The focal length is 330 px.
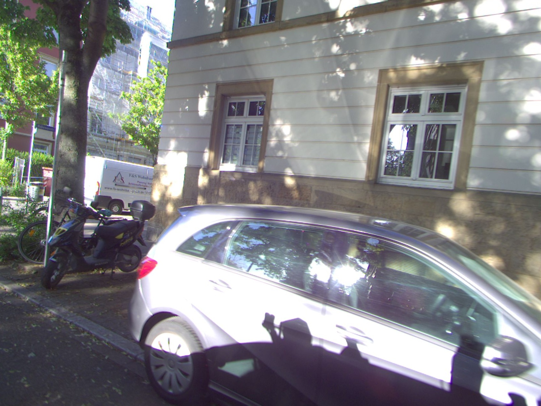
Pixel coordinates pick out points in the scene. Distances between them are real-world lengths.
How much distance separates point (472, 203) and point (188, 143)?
6259 millimetres

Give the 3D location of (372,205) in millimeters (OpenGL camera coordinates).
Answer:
(1824, -48, -6056)

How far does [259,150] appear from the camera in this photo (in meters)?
7.73

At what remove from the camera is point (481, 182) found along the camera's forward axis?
5322mm

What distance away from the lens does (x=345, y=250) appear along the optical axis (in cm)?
210

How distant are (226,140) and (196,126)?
85 cm

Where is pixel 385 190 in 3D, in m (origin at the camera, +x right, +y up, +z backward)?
(2.02, 0.20, -5.94)

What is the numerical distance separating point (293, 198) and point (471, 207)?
3.08 m

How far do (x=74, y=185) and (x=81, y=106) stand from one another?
4.57ft

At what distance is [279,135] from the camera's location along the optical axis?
712 centimetres

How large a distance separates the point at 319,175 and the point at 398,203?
1.58 meters

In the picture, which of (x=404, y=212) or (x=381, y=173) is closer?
(x=404, y=212)

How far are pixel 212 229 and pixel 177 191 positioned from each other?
614 centimetres

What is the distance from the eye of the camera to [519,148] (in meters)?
5.11

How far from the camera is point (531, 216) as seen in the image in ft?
16.2

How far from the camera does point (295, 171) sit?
22.6 feet

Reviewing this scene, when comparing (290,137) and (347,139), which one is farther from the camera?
(290,137)

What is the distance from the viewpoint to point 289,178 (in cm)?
689

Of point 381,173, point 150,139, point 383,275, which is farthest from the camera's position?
point 150,139

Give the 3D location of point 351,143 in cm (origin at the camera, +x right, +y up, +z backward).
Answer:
(151, 107, -634)

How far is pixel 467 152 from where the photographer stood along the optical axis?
5395 millimetres

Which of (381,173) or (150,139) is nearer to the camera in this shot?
(381,173)

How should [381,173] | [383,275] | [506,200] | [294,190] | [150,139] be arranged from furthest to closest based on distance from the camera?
1. [150,139]
2. [294,190]
3. [381,173]
4. [506,200]
5. [383,275]
